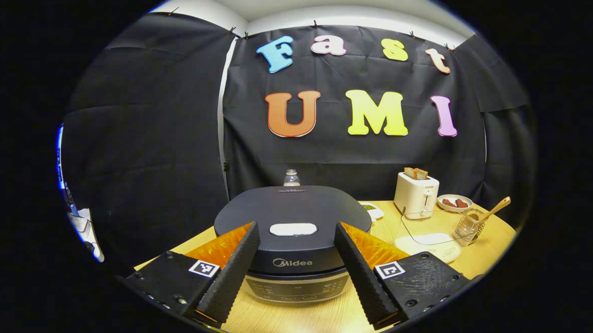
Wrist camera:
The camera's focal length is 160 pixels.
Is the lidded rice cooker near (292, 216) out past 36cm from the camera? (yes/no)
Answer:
no
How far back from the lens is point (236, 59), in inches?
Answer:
approx. 31.6in
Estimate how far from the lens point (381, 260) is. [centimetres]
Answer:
approx. 7.7cm
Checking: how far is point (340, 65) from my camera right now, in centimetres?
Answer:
approx. 71.0cm
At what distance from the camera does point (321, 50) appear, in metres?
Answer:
approx. 0.712m
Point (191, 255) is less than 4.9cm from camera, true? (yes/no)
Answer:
no
